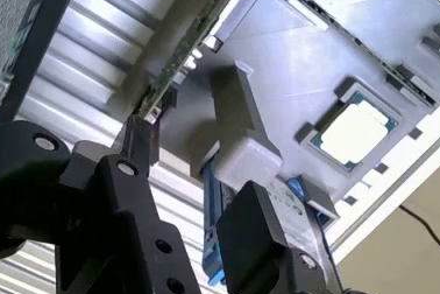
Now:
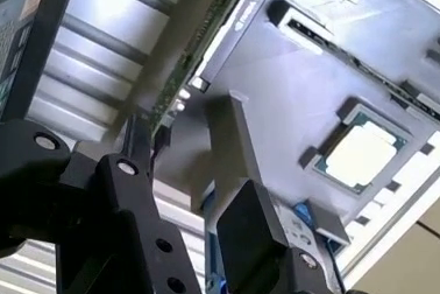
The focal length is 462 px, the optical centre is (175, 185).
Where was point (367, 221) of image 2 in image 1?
[354, 201]
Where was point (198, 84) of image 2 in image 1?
[211, 43]
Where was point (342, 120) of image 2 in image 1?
[340, 98]
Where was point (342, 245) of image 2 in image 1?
[331, 219]
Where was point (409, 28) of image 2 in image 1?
[408, 14]
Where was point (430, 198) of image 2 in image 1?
[413, 184]
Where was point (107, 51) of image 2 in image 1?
[121, 14]
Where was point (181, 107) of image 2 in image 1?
[192, 66]
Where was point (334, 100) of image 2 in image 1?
[333, 78]
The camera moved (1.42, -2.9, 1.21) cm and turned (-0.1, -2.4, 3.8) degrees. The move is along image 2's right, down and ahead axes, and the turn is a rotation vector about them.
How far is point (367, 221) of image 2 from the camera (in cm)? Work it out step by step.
In image 1: (354, 201)
Lens distortion: small
Without the rotation = (354, 201) rotated by (0.1, 2.4, -3.8) degrees = (377, 188)
Disparity in y = 188 - 221 = -33 px
Pixels from centre = 188 - 185 = 3 px
Depth = (focal length · move down - pixels from centre · move ahead) / disparity = (462 · (-2.9) - 3 · 1.21) / (-33) = (-1339.8 - 3.63) / (-33) = -1343.43 / (-33) = 40.7 cm
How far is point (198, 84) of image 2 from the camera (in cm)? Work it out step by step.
In image 1: (211, 43)
Lens distortion: small
Without the rotation = (211, 43) rotated by (0.1, 2.4, -3.8) degrees = (221, 39)
Disparity in y = 39 - 84 = -45 px
Pixels from centre = 39 - 185 = -146 px
Depth = (focal length · move down - pixels from centre · move ahead) / disparity = (462 · (-2.9) - (-146) · 1.21) / (-45) = (-1339.8 - (-176.66)) / (-45) = -1163.14 / (-45) = 25.8 cm
